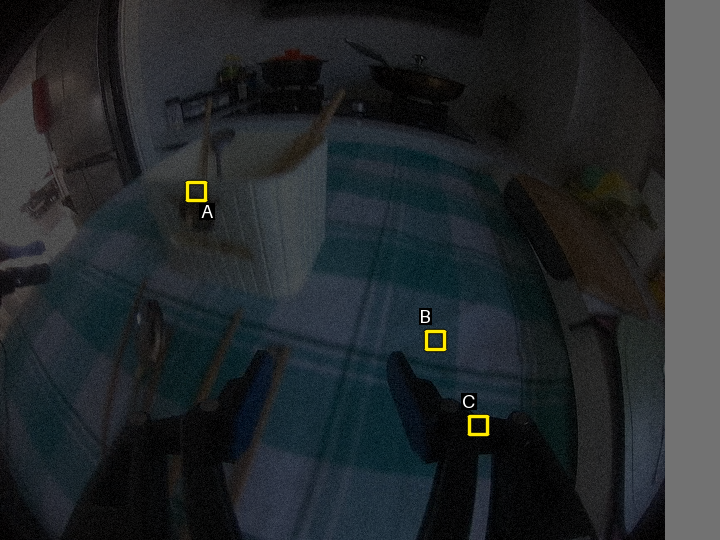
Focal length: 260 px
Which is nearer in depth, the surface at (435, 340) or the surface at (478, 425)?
surface at (478, 425)
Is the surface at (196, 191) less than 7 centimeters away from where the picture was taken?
Nope
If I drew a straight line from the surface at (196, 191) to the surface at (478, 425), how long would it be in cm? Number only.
21.2
